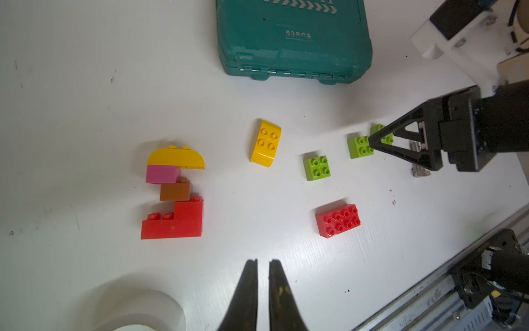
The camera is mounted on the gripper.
my fingertips and the pink brick at column 160, row 174: how far apart? No need to be exact. Spell it out.
=> seventeen centimetres
I'm aiming for the brown brick at column 173, row 192: left or right from here?
=> left
Do we move right or left to line up with the curved yellow brick at column 184, row 157?
=> left
How far in front of the tool tip does the curved yellow brick at column 184, row 157 sit along the tool axis, ignoring sideways offset? No need to be exact. Spell it out.
=> fourteen centimetres
How much approach distance remains between the fingertips and the brown brick at column 173, row 192? No need to be exact. Spell it out.
=> twelve centimetres
